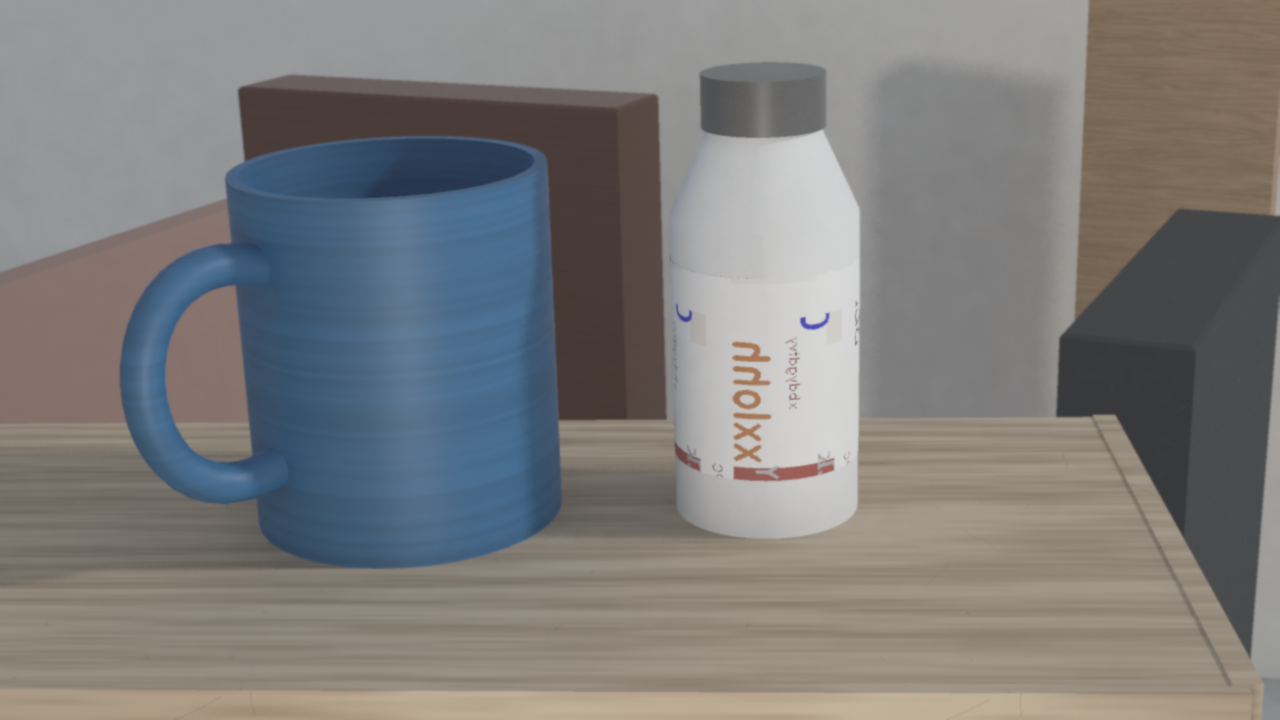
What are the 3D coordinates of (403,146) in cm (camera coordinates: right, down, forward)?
(-6.2, -5.6, 47.9)

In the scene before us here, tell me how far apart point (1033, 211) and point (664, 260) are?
65.1 cm

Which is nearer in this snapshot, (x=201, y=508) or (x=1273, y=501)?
(x=201, y=508)

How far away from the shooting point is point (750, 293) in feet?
1.40

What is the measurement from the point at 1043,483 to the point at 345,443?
0.18 m

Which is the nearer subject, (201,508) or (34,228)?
(201,508)

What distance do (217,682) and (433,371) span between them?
0.283ft

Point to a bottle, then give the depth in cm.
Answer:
(765, 311), 42.8 cm

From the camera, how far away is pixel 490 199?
1.374 feet

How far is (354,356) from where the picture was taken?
419 mm

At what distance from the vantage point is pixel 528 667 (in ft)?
1.26

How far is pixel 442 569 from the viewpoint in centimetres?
43.3

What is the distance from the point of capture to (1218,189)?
2.63m

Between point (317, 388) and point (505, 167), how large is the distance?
3.22 inches

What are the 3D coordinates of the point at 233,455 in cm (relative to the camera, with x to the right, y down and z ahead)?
(-11.4, 2.7, 51.2)

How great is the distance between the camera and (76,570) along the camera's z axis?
439 millimetres

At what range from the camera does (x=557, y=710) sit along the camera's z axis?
0.38m

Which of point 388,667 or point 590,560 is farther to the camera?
point 590,560
